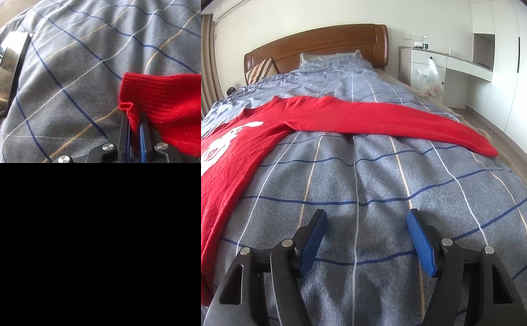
How far is the surface at (x=95, y=123) from where the picture was taken? Tell me briefly.

About 11.3 cm.

what's the real distance the surface at (x=108, y=44) to the ribbed cuff at (x=135, y=95)
Tell me briefly.

They're about 7.7 cm apart.

I need to know if the surface at (x=41, y=23) is closer than 10 cm to the camera. Reply YES or NO.

NO

What's the extra depth of the surface at (x=43, y=83) beyond the surface at (x=147, y=86)? Tell me briefly.

4.1 cm more distance.

How far from the camera would you say the ribbed cuff at (x=135, y=95) is? Tell me briefly.

That's 11.2 cm.

